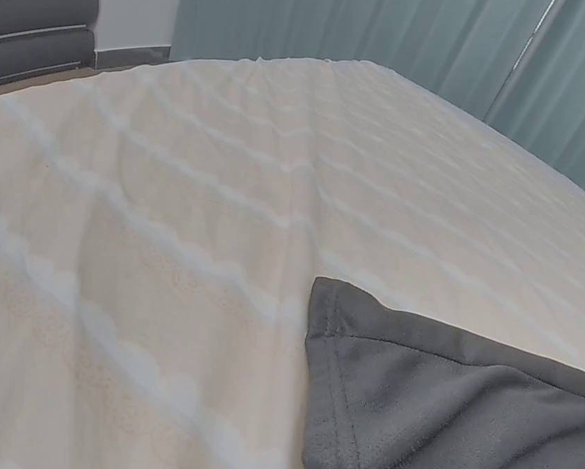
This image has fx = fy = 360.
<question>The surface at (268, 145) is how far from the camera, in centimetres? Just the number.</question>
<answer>38.4</answer>
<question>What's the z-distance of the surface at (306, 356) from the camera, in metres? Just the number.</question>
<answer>0.182</answer>
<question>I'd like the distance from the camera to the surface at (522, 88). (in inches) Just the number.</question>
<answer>46.2</answer>
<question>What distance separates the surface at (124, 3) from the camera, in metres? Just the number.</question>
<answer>1.724</answer>
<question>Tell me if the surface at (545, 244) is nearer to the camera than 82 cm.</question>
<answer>Yes.</answer>
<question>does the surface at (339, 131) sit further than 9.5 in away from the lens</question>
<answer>Yes.</answer>
